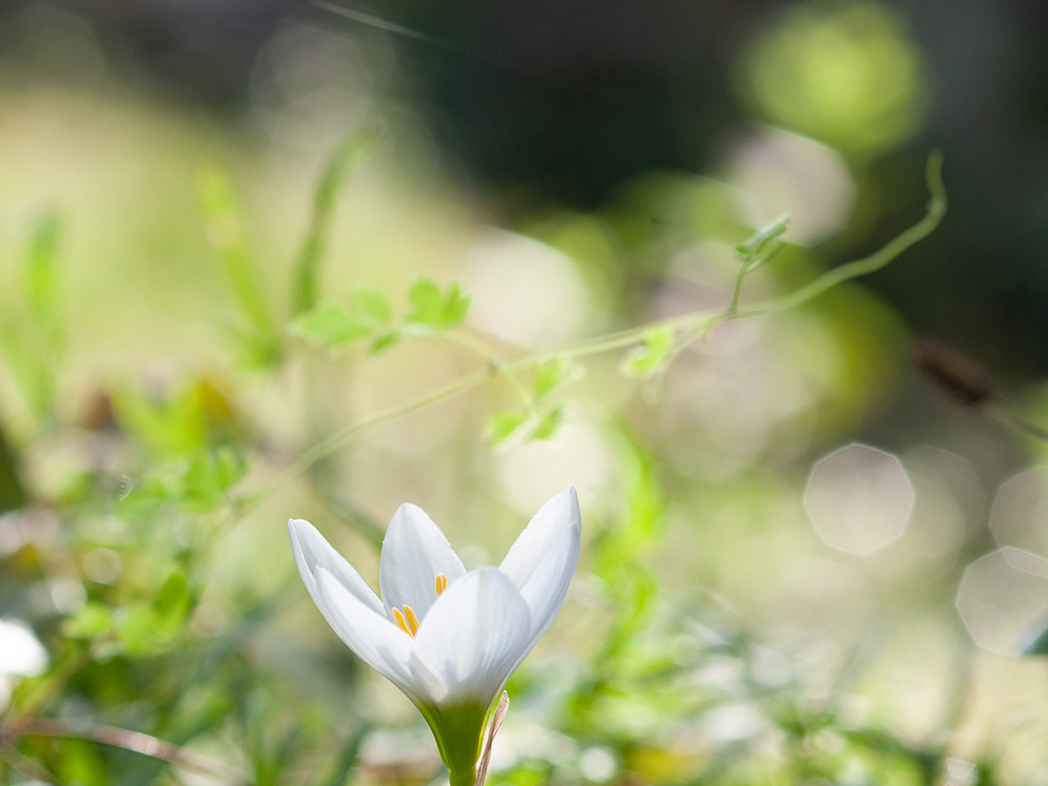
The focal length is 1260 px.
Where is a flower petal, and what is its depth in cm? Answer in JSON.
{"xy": [471, 639], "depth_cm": 16.9}
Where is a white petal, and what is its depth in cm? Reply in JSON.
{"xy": [550, 584], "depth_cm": 17.1}
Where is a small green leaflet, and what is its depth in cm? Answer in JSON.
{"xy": [381, 317], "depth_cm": 21.5}
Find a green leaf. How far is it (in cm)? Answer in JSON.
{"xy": [326, 214], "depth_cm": 26.1}
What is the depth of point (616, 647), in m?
0.244
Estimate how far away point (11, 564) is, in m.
0.278
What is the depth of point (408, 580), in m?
0.189
